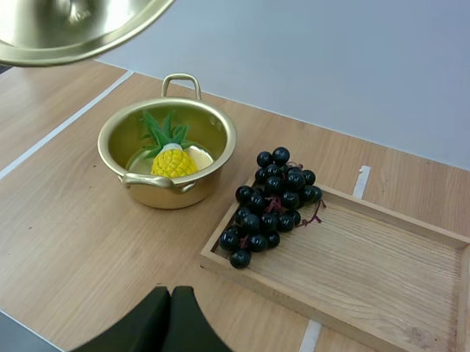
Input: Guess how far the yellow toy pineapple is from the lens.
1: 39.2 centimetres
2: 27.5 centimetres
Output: 1
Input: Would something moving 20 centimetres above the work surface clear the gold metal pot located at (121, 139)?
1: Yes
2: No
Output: 1
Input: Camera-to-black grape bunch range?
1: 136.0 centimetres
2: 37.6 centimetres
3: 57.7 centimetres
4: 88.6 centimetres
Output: 2
